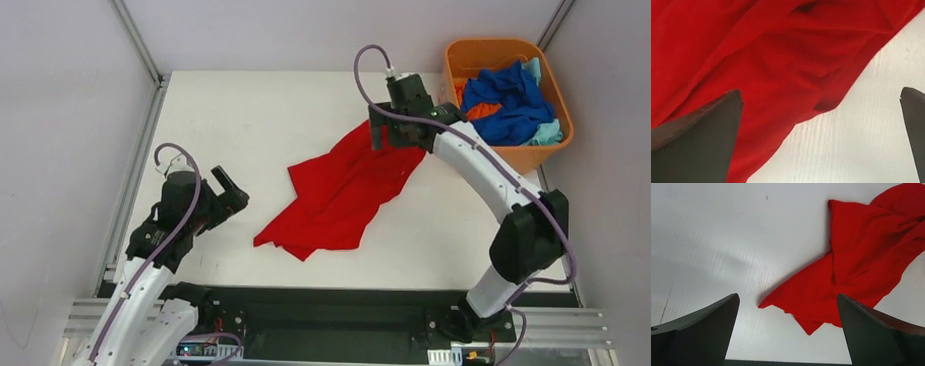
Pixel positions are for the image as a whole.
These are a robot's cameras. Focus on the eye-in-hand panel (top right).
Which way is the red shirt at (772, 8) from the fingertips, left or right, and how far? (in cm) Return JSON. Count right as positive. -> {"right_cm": -5.0}
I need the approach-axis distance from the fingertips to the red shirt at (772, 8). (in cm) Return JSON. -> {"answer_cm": 13.6}
